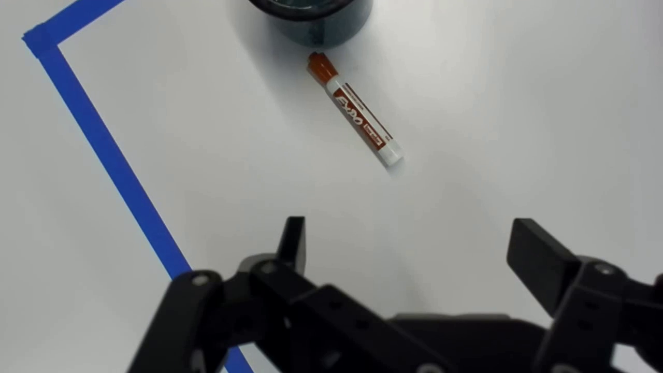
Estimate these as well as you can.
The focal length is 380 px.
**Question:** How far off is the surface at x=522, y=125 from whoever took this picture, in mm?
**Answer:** 333mm

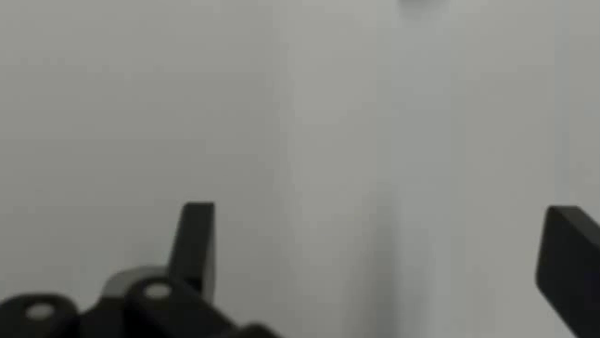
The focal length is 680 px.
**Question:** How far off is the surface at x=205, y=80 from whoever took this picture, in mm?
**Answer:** 222mm

